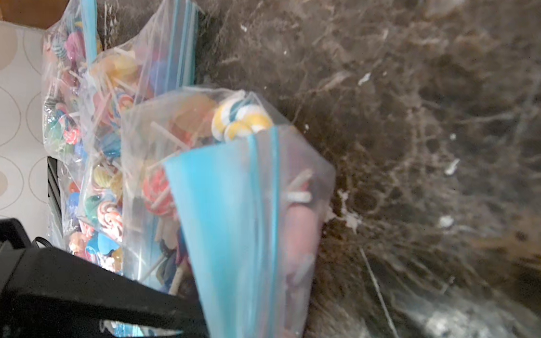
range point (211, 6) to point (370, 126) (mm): 109
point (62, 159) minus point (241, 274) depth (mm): 208
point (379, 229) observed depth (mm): 105
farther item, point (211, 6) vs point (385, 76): point (211, 6)
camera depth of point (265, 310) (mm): 88
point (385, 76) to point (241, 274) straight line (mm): 69
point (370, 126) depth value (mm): 107
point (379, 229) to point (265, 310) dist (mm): 44
